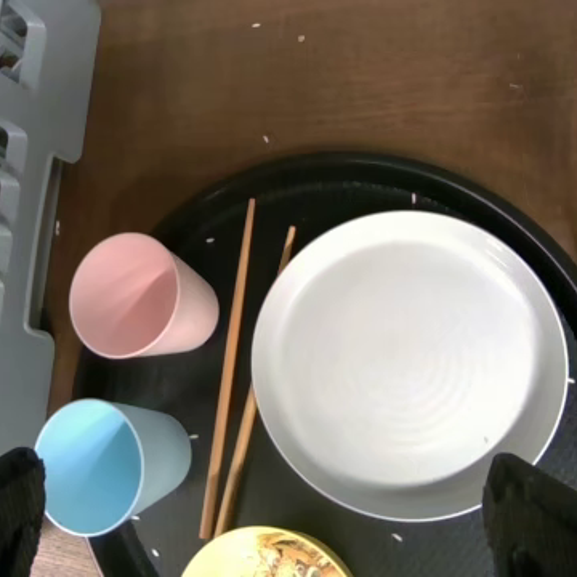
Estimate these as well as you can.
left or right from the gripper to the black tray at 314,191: Right.
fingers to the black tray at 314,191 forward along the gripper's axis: 30.0cm.
